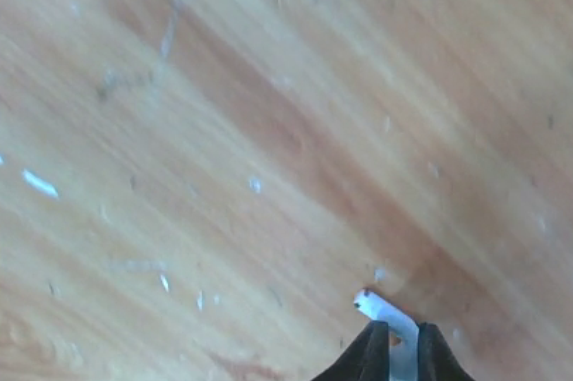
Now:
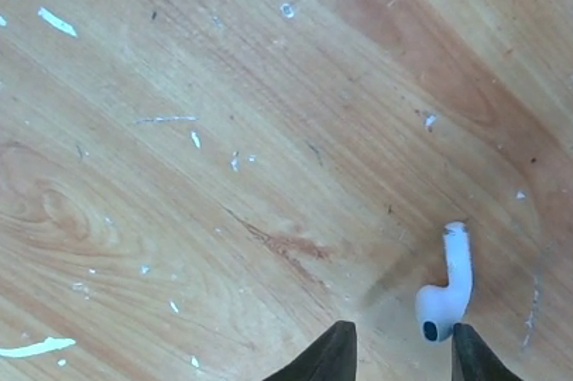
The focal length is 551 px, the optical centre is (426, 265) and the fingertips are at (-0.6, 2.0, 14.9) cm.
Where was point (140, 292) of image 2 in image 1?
out of view
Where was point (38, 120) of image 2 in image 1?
[13, 262]
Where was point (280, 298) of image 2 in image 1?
out of view
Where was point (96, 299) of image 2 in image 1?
out of view
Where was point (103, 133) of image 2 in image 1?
[76, 274]
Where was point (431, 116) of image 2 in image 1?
[379, 270]
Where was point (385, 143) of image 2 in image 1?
[339, 290]
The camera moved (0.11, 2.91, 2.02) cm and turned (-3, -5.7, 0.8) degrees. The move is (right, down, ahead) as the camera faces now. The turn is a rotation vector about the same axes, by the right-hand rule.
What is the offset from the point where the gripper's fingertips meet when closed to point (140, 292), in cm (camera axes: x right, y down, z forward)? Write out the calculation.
Same point in image 1: out of view, so can't triangulate
Estimated depth: about 16.2 cm
Right of the camera = (x - centre x) * depth / focal length = (140 - 426) * 16.2 / 551 = -8.4 cm
Down from the camera = (y - centre y) * depth / focal length = (292 - 265) * 16.2 / 551 = 0.8 cm
Offset = (right, down, depth) - fingertips = (-8.4, 0.8, 16.2) - (-0.6, 2.0, 14.9) = (-7.8, -1.2, 1.3) cm
If I closed now, would that point be between the fingertips? no
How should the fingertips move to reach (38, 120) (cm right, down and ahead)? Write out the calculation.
Same point in image 1: (13, 262)
Lens distortion: small
Corrected for the turn = (13, 262) rotated by (3, 5.7, -0.8) degrees = (92, 239)
Parallax in y = 239 - 120 = 119 px
Pixels from centre = 239 - 265 = -26 px
Depth = (focal length * move down - pixels from centre * move ahead) / parallax = (551 * 2.91 - (-26) * 2.02) / 119 = (1603.41 - (-52.52)) / 119 = 1655.93 / 119 = 13.9 cm
Right of the camera = (x - centre x) * depth / focal length = (38 - 426) * 13.9 / 551 = -9.8 cm
Down from the camera = (y - centre y) * depth / focal length = (120 - 265) * 13.9 / 551 = -3.7 cm
Offset = (right, down, depth) - fingertips = (-9.8, -3.7, 13.9) - (-0.6, 2.0, 14.9) = (-9.2, -5.7, -1.0) cm
If I closed now, would that point be between the fingertips? no
